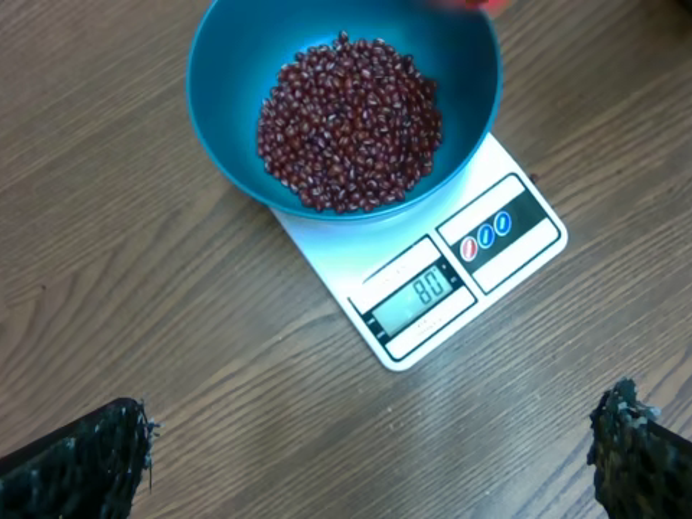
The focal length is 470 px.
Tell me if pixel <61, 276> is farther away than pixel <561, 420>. Yes.
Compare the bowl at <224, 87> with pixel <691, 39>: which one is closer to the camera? The bowl at <224, 87>.
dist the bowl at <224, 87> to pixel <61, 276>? ~18.7cm.
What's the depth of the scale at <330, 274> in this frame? ~30.8cm.
